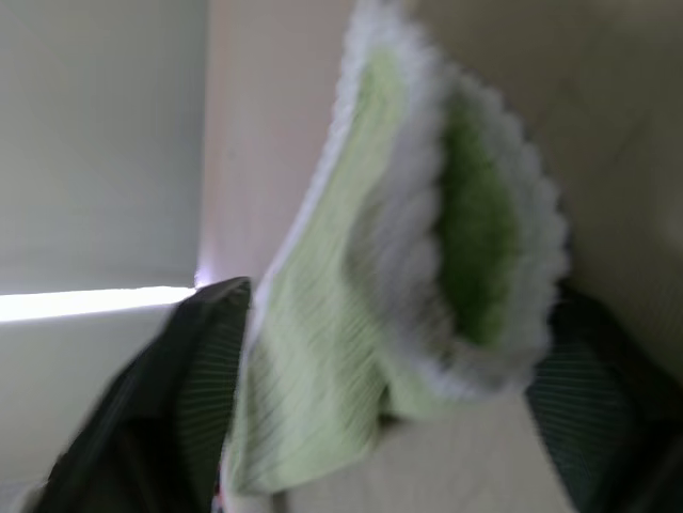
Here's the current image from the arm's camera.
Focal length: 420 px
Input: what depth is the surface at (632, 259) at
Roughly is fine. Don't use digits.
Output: seventy-three millimetres
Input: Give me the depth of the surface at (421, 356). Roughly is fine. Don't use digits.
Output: sixty-eight millimetres
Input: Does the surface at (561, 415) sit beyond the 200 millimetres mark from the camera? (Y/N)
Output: N
